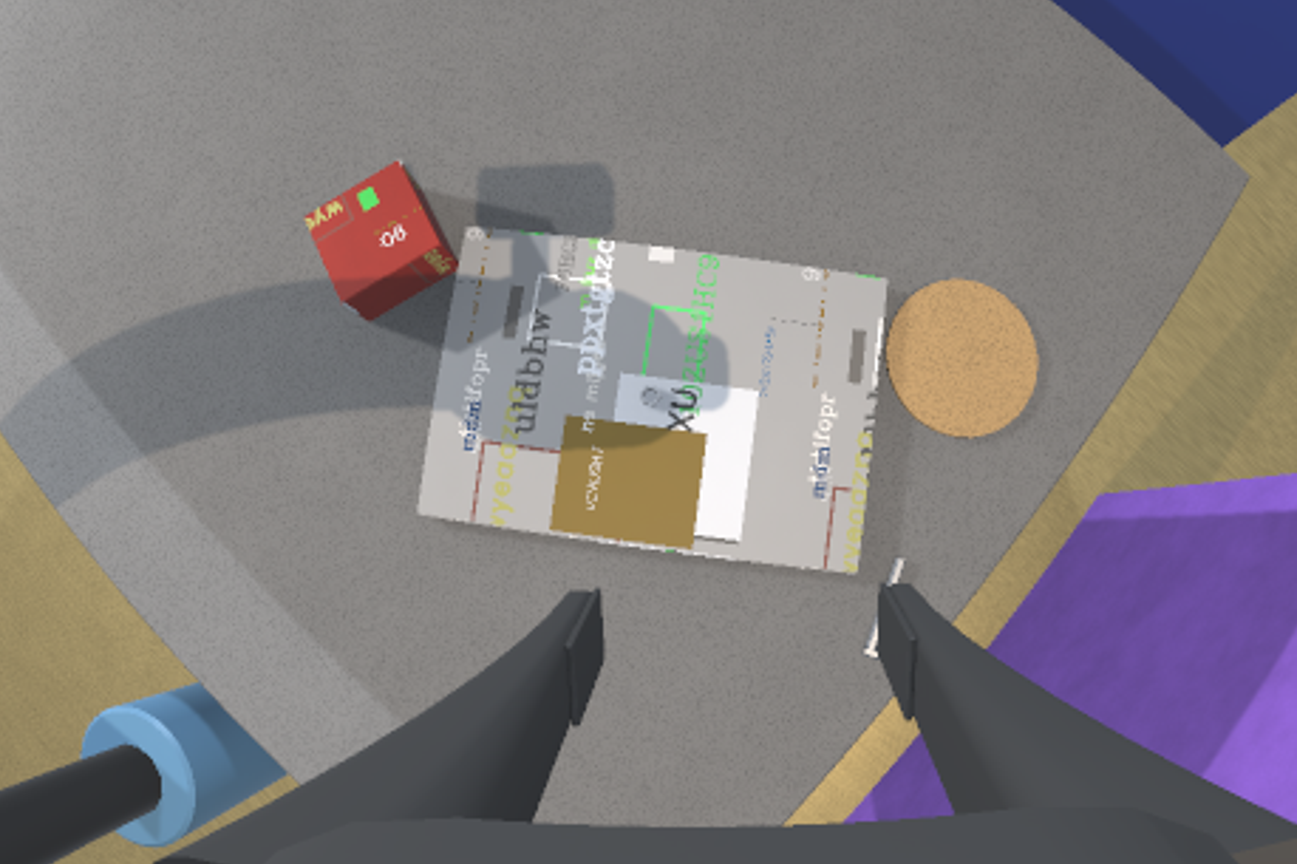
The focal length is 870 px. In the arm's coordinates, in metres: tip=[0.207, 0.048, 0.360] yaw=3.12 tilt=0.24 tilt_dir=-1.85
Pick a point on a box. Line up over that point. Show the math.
Box: at (380, 242)
Where the gripper would land: (705, 561)
Error right in the image ~ -0.168 m
Error up in the image ~ 0.166 m
Image right, in the arm's axes = (cos(yaw), sin(yaw)) = (cos(3.12), sin(3.12)) = (-1.000, 0.022)
Image up, in the arm's axes = (-sin(yaw), cos(yaw)) = (-0.022, -1.000)
Move = error right * image right + error up * image up = -0.168 * (-1.000, 0.022) + 0.166 * (-0.022, -1.000) = (0.164, -0.170) m
Target = tip + move = (0.207, 0.048) + (0.164, -0.170) = (0.371, -0.122) m
Length of the move = sqrt(0.164**2 + (-0.170)**2) = 0.236 m
Lined up before moving (within 0.02 m)? 0.236 >= 0.02, so no
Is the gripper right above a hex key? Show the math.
Hex key: at (870, 641)
Where the gripper would land: (705, 561)
Error right in the image ~ 0.087 m
Error up in the image ~ -0.046 m
Image right, in the arm's axes = (cos(yaw), sin(yaw)) = (cos(3.12), sin(3.12)) = (-1.000, 0.022)
Image up, in the arm's axes = (-sin(yaw), cos(yaw)) = (-0.022, -1.000)
Move = error right * image right + error up * image up = 0.087 * (-1.000, 0.022) + (-0.046) * (-0.022, -1.000) = (-0.086, 0.048) m
Target = tip + move = (0.207, 0.048) + (-0.086, 0.048) = (0.121, 0.096) m
Length of the move = sqrt((-0.086)**2 + 0.048**2) = 0.098 m
Lined up (within 0.02 m)? 0.098 >= 0.02, so no
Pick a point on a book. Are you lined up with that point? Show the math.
Book: at (720, 417)
Where the gripper would land: (705, 561)
Error right in the image ~ 0.009 m
Error up in the image ~ 0.074 m
Image right, in the arm's axes = (cos(yaw), sin(yaw)) = (cos(3.12), sin(3.12)) = (-1.000, 0.022)
Image up, in the arm's axes = (-sin(yaw), cos(yaw)) = (-0.022, -1.000)
Move = error right * image right + error up * image up = 0.009 * (-1.000, 0.022) + 0.074 * (-0.022, -1.000) = (-0.011, -0.074) m
Target = tip + move = (0.207, 0.048) + (-0.011, -0.074) = (0.196, -0.026) m
Length of the move = sqrt((-0.011)**2 + (-0.074)**2) = 0.075 m
Lined up (within 0.02 m)? 0.075 >= 0.02, so no
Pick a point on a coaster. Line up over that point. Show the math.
Coaster: at (961, 358)
Where the gripper would land: (705, 561)
Error right in the image ~ 0.145 m
Error up in the image ~ 0.106 m
Image right, in the arm's axes = (cos(yaw), sin(yaw)) = (cos(3.12), sin(3.12)) = (-1.000, 0.022)
Image up, in the arm's axes = (-sin(yaw), cos(yaw)) = (-0.022, -1.000)
Move = error right * image right + error up * image up = 0.145 * (-1.000, 0.022) + 0.106 * (-0.022, -1.000) = (-0.147, -0.103) m
Target = tip + move = (0.207, 0.048) + (-0.147, -0.103) = (0.060, -0.055) m
Length of the move = sqrt((-0.147)**2 + (-0.103)**2) = 0.179 m
Lined up before moving (within 0.02 m)? 0.179 >= 0.02, so no
